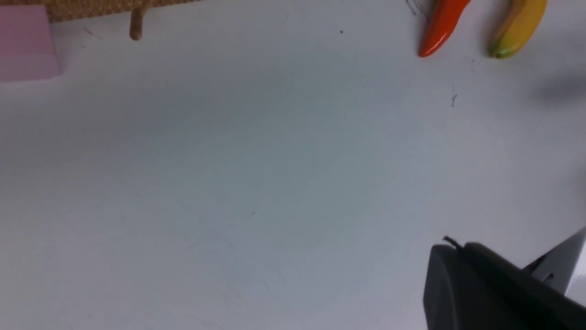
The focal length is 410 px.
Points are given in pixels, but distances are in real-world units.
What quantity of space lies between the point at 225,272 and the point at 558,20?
23.51 inches

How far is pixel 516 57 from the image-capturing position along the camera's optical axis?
1.733 feet

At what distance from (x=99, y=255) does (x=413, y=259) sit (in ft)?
0.846

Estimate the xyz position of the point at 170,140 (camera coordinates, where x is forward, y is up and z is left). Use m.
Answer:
(0.316, 0.023, 0.095)

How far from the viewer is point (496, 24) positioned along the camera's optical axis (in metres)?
0.528

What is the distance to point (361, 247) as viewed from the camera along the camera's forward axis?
0.356 metres

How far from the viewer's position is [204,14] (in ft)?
1.181

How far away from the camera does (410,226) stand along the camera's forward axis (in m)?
0.384

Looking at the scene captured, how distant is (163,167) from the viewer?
1.010ft

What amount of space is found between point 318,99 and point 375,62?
0.087 m

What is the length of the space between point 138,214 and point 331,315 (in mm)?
166

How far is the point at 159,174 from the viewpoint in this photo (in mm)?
305

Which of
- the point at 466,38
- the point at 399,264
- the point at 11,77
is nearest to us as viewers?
the point at 11,77

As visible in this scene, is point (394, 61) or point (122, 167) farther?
point (394, 61)

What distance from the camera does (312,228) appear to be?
13.50 inches

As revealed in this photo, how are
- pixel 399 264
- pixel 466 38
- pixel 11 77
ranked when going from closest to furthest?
pixel 11 77, pixel 399 264, pixel 466 38

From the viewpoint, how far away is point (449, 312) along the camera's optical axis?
0.094 metres

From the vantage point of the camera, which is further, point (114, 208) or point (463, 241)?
point (463, 241)

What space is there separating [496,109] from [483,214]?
0.443 feet

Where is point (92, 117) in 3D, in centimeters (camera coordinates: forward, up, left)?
(29.9, 3.8, 14.5)

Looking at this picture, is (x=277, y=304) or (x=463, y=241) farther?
(x=463, y=241)

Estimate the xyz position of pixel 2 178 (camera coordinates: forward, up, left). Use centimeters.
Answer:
(26.8, -0.5, 18.9)

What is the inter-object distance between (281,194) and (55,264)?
16.5 centimetres
